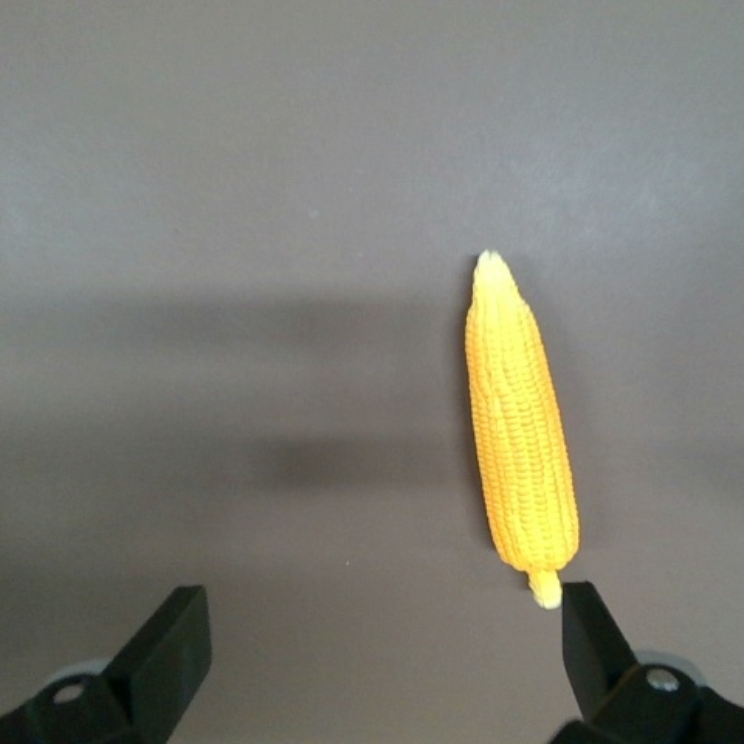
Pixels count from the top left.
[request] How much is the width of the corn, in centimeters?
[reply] approx. 4.8 cm
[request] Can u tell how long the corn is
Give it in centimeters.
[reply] approx. 20.8 cm
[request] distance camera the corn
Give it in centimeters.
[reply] approx. 31.5 cm
